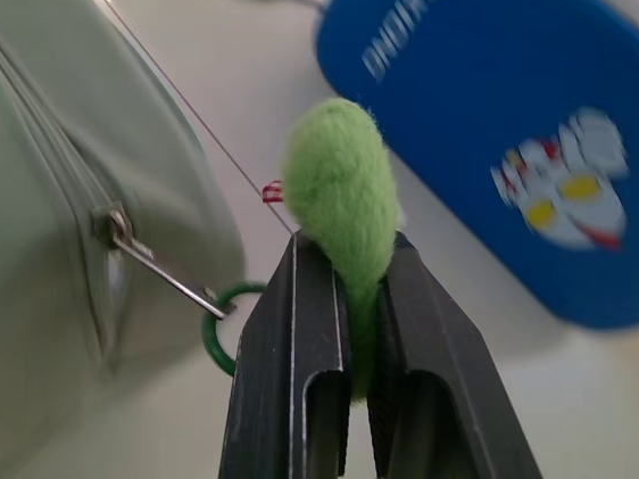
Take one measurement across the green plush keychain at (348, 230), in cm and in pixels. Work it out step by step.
True span ≈ 4.2 cm
Edges: (321, 102), (374, 347)
Apparent span = √((374 - 321)² + (347 - 102)²) = 251 px
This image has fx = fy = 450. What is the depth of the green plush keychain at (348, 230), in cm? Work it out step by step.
Depth = focal length · true span / apparent span = 450 · 4.2 / 251 = 7.5 cm
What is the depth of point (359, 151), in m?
0.072
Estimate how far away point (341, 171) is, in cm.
7.2
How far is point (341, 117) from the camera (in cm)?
7.7
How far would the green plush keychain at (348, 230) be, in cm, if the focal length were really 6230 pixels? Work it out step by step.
Depth = focal length · true span / apparent span = 6230 · 4.2 / 251 = 104.2 cm
